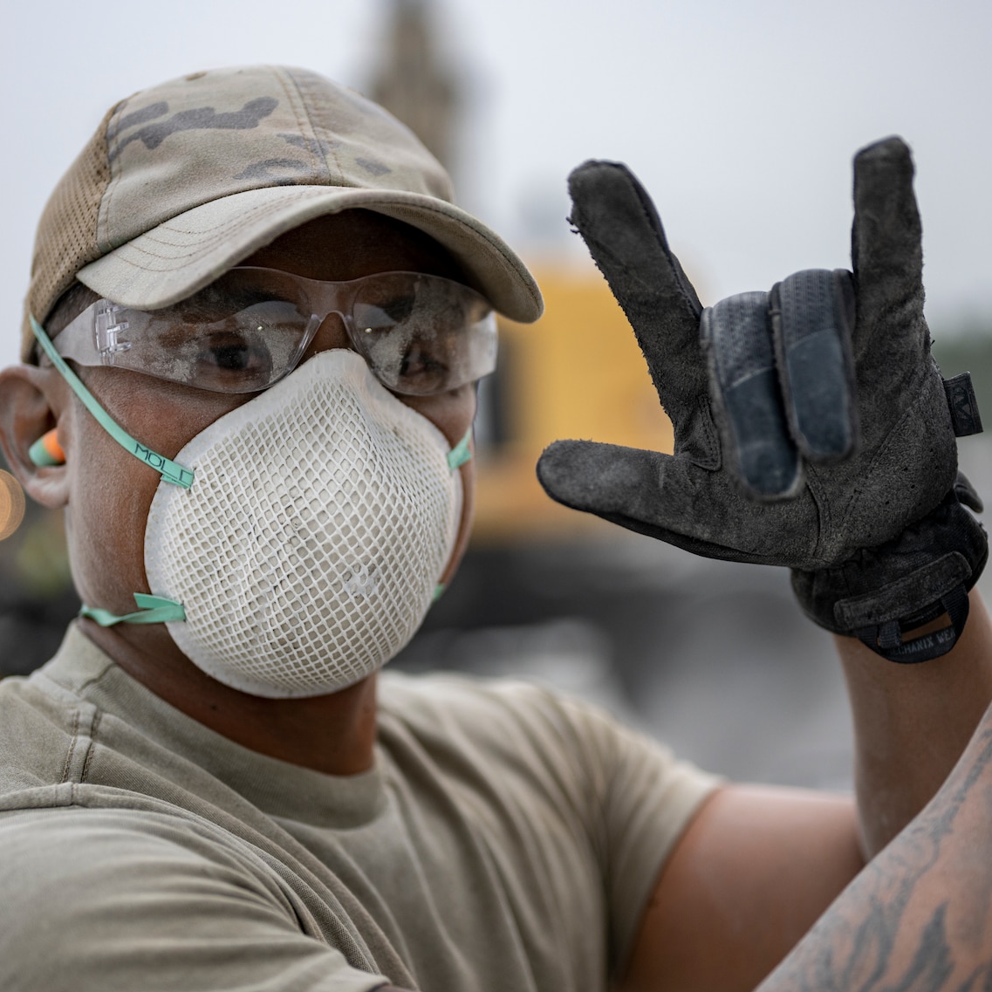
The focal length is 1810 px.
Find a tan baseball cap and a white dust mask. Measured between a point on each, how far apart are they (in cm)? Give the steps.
Tan baseball cap: pixel (243, 191), depth ≈ 71.0 cm
White dust mask: pixel (297, 531), depth ≈ 70.4 cm
Offset in the image plane ≈ 13.5 cm
Depth offset = 71.0 - 70.4 = 0.6 cm
Distance = sqrt(offset in the image plane^2 + depth offset^2) = sqrt(13.5^2 + 0.6^2) = 13.5 cm
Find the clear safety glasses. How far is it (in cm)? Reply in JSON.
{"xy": [285, 324], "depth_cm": 72.2}
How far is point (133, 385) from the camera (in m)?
0.727
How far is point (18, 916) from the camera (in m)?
0.578
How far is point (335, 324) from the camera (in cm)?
73.1
